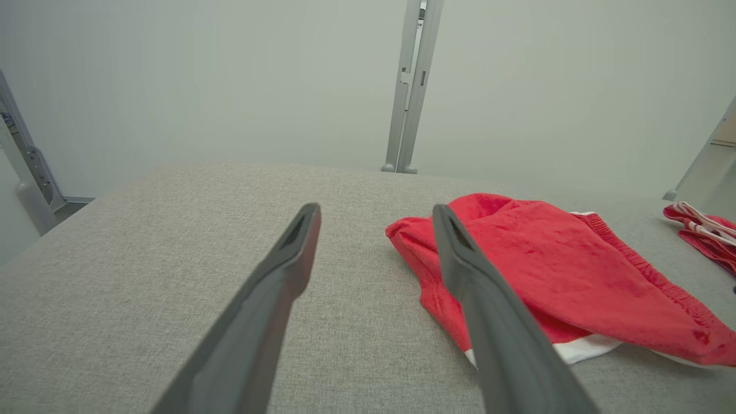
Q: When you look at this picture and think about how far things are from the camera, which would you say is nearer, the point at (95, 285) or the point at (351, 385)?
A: the point at (351, 385)
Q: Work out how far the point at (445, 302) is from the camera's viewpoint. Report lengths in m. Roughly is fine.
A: 0.23 metres
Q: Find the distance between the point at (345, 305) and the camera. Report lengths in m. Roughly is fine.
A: 0.24 metres
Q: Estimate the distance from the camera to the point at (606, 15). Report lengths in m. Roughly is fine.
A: 0.64 metres
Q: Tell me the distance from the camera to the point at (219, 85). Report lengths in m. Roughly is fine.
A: 0.69 metres
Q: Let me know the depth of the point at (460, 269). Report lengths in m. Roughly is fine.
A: 0.08 metres
